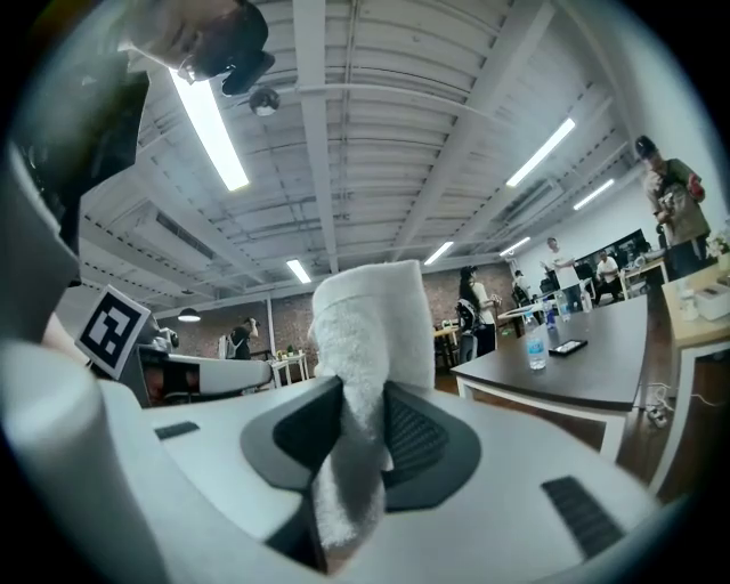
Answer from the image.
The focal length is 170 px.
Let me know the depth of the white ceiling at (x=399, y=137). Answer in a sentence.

The picture puts the white ceiling at (x=399, y=137) at a depth of 1.55 meters.

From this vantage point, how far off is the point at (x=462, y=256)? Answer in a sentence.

The point at (x=462, y=256) is at a depth of 5.00 meters.

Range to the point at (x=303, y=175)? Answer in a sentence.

Seen from the camera, the point at (x=303, y=175) lies at a depth of 1.82 meters.

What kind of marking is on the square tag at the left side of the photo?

It has a black-and-white blocky pattern, like a printed fiducial marker.

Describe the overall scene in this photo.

A fisheye view shows a gripper with dark fingers pinching a white, towel-like cloth in a large indoor room. Several people stand or sit among tables in the background, and another person leans in close at the upper left. The room has a pale beamed ceiling with long lights and a brick wall at the far end.

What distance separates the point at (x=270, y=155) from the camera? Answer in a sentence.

Measured from the camera, the point at (x=270, y=155) is 1.44 meters away.

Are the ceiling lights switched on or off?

The ceiling lights are switched on.

